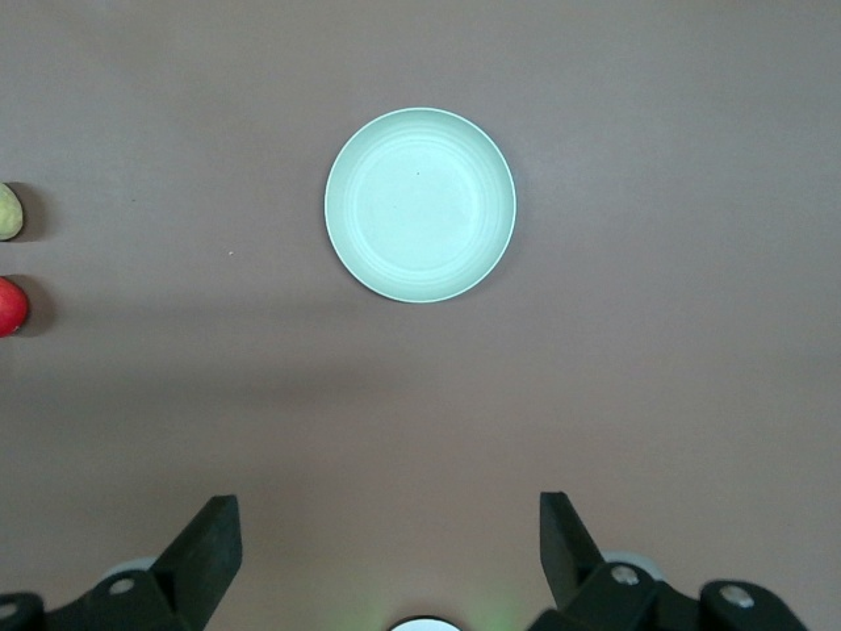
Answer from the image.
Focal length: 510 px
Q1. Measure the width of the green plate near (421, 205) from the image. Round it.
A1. 23 centimetres wide.

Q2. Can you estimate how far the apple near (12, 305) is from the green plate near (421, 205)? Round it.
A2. Straight line: 49 centimetres.

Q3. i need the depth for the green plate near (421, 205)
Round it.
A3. The camera is 62 centimetres from the green plate near (421, 205).

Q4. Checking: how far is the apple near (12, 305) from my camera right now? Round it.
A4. Approximately 59 centimetres.

